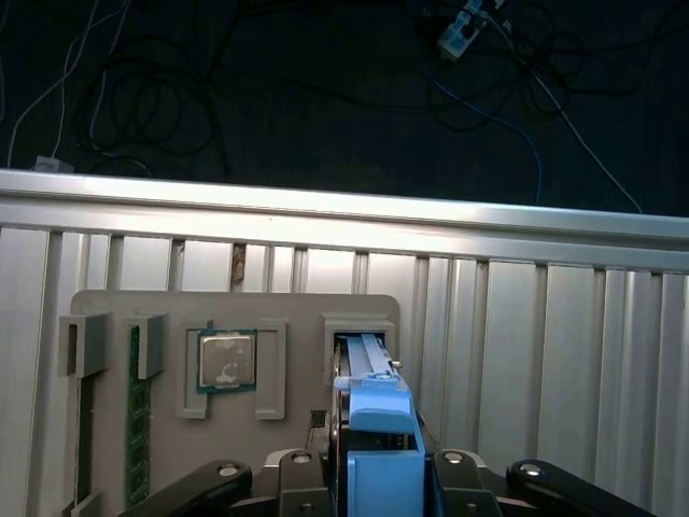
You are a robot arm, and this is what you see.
**How far is the disk near (371, 408) from where the picture was taken? Measure in centimetres. Digits only.**
11.8

**Between the grey tray near (292, 312) and the surface at (669, 162), which is at greater depth?**
surface at (669, 162)

**Judging from the image, how far is the surface at (450, 35) from the grey tray near (292, 312)? Measure in centimetres. Digits only.**
111.2

**Looking at this photo, what's the depth of the surface at (108, 23)? Measure in centimetres. Digits only.**
112.3

**What's the depth of the surface at (388, 256) in this frame? Measure in centimetres. Digits only.**
28.0

**Where along the depth axis is the surface at (17, 204), counting from the camera? Measure in centimetres. Digits only.**
27.5

